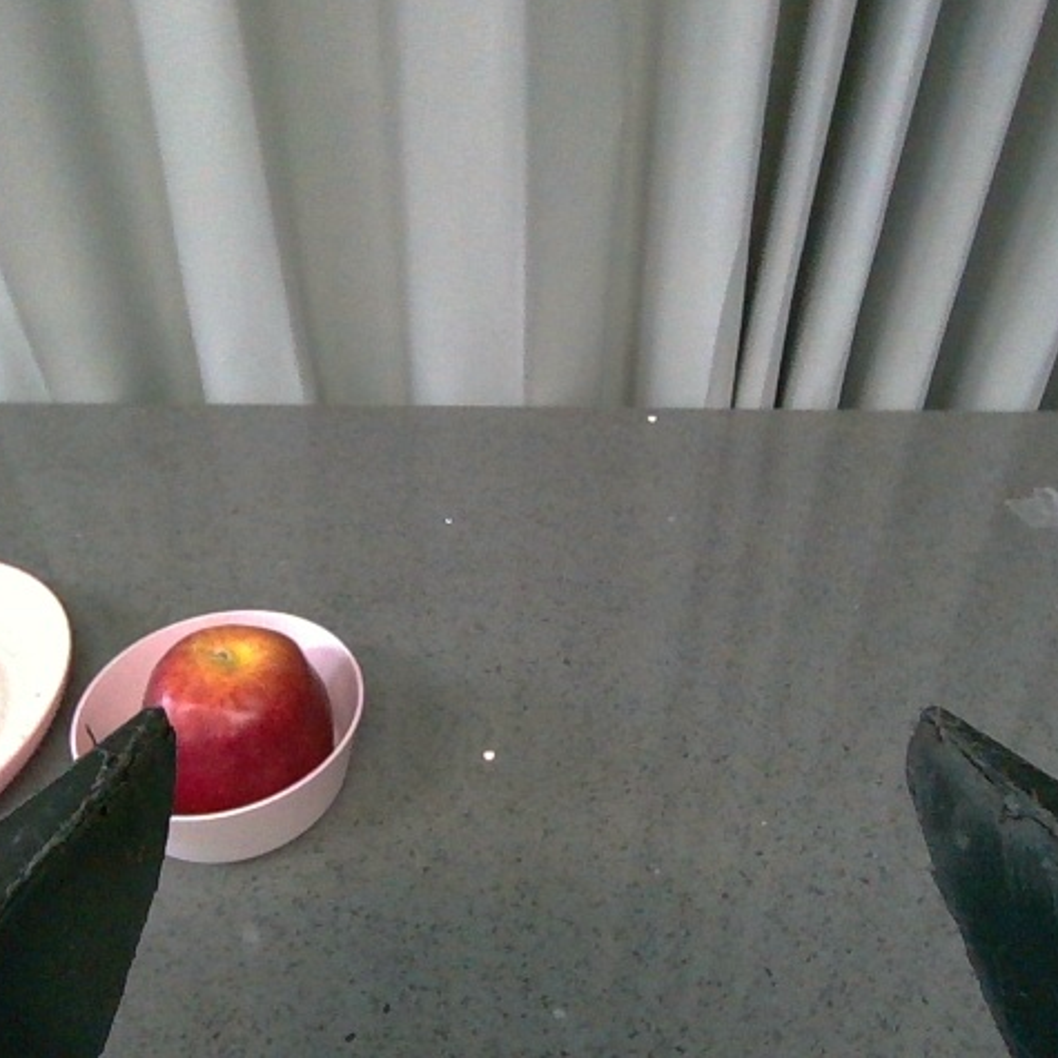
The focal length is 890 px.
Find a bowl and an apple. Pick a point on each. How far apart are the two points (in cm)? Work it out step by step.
Bowl: at (241, 834), depth ≈ 34.6 cm
Apple: at (237, 689), depth ≈ 34.3 cm
Difference in the image plane ≈ 5.7 cm
Depth difference = 34.6 - 34.3 = 0.3 cm
Distance = √(difference in the image plane² + depth difference²) = √(5.7² + 0.3²) = 5.7 cm
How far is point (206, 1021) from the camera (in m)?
0.303
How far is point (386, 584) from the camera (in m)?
0.519
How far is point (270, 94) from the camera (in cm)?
61.7
